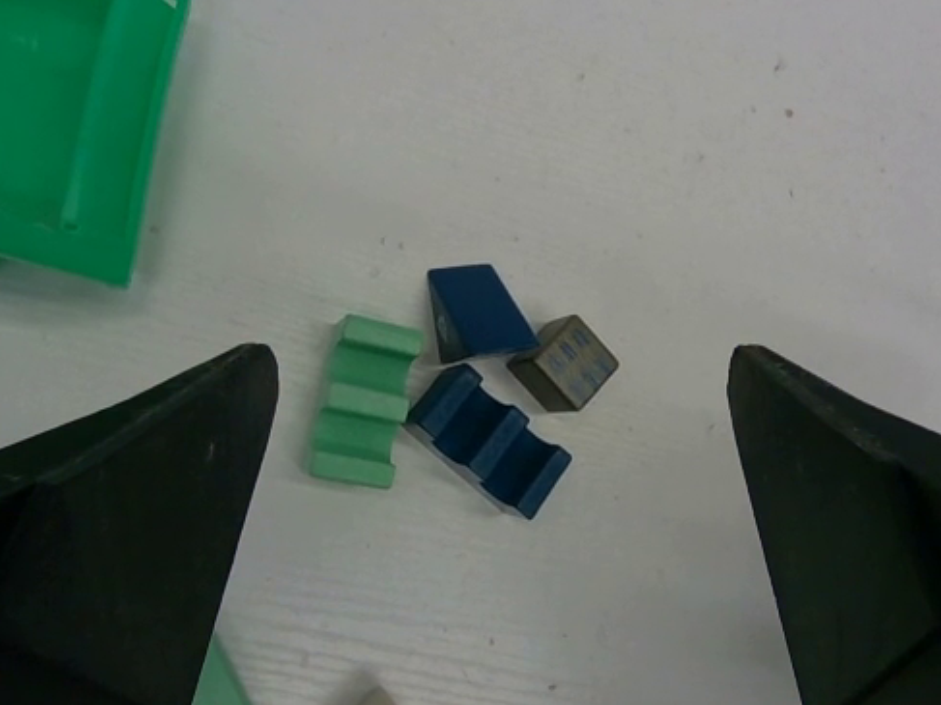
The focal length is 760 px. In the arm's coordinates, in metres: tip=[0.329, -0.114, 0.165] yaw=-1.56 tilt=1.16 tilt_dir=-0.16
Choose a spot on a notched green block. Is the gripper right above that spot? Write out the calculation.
Notched green block: pixel (362, 412)
Spot straight below the gripper: (363, 444)
Error right in the image ≈ -0.003 m
Error up in the image ≈ 0.011 m
Image right, in the arm's axes = (cos(yaw), sin(yaw)) = (cos(-1.56), sin(-1.56)) = (0.011, -1.000)
Image up, in the arm's axes = (-sin(yaw), cos(yaw)) = (1.000, 0.011)
Move = error right × image right + error up × image up = -0.003 × (0.011, -1.000) + 0.011 × (1.000, 0.011) = (0.011, 0.003) m
New position = tip + move = (0.329, -0.114) + (0.011, 0.003) = (0.340, -0.111) m
Length of the move = √(0.011² + 0.003²) = 0.011 m
Lined up (within 0.02 m)? 0.011 < 0.02, so yes
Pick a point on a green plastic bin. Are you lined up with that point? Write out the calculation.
Green plastic bin: pixel (45, 6)
Spot straight below the gripper: (363, 444)
Error right in the image ≈ -0.128 m
Error up in the image ≈ 0.157 m
Image right, in the arm's axes = (cos(yaw), sin(yaw)) = (cos(-1.56), sin(-1.56)) = (0.011, -1.000)
Image up, in the arm's axes = (-sin(yaw), cos(yaw)) = (1.000, 0.011)
Move = error right × image right + error up × image up = -0.128 × (0.011, -1.000) + 0.157 × (1.000, 0.011) = (0.156, 0.130) m
New position = tip + move = (0.329, -0.114) + (0.156, 0.130) = (0.485, 0.016) m
Length of the move = √(0.156² + 0.130²) = 0.203 m
Lined up (within 0.02 m)? 0.203 ≥ 0.02, so no
